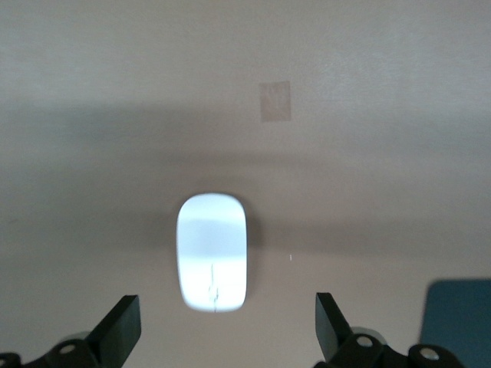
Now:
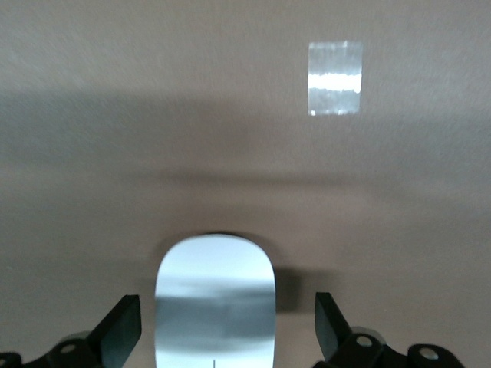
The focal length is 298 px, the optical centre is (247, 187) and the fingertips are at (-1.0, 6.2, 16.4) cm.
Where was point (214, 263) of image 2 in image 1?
[210, 210]
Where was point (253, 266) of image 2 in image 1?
[234, 214]
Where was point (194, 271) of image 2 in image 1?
[199, 215]
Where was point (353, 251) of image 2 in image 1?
[295, 204]
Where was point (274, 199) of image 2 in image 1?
[245, 172]
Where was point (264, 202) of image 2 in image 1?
[239, 173]
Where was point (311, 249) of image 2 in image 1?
[269, 203]
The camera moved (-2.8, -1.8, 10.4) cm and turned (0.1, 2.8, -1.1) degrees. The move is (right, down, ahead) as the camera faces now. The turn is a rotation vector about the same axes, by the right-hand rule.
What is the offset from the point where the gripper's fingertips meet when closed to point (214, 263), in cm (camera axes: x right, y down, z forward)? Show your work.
Same point in image 1: (210, 210)
Lens distortion: small
Without the rotation = (210, 210) rotated by (-0.1, -2.8, 1.1) degrees = (195, 210)
Parallax in y = 210 - 263 = -53 px
Pixels from centre = 210 - 187 = 23 px
Depth = (focal length × move down - pixels from centre × move ahead) / parallax = (298 × (-1.8) - 23 × 10.4) / (-53) = (-536.4 - 239.2) / (-53) = -775.6 / (-53) = 14.6 cm
Right of the camera = (x - centre x) × depth / focal length = (214 - 247) × 14.6 / 298 = -1.6 cm
Down from the camera = (y - centre y) × depth / focal length = (263 - 187) × 14.6 / 298 = 3.7 cm
Offset = (right, down, depth) - fingertips = (-1.6, 3.7, 14.6) - (-1.0, 6.2, 16.4) = (-0.6, -2.5, -1.8) cm
Between the fingers? no
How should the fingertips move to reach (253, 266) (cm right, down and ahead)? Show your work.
Same point in image 1: (234, 214)
Lens distortion: small
Without the rotation = (234, 214) rotated by (-0.1, -2.8, 1.1) degrees = (219, 214)
Parallax in y = 214 - 266 = -52 px
Pixels from centre = 214 - 187 = 27 px
Depth = (focal length × move down - pixels from centre × move ahead) / parallax = (298 × (-1.8) - 27 × 10.4) / (-52) = (-536.4 - 280.8) / (-52) = -817.2 / (-52) = 15.7 cm
Right of the camera = (x - centre x) × depth / focal length = (253 - 247) × 15.7 / 298 = 0.3 cm
Down from the camera = (y - centre y) × depth / focal length = (266 - 187) × 15.7 / 298 = 4.2 cm
Offset = (right, down, depth) - fingertips = (0.3, 4.2, 15.7) - (-1.0, 6.2, 16.4) = (1.3, -2.0, -0.7) cm
Between the fingers? no
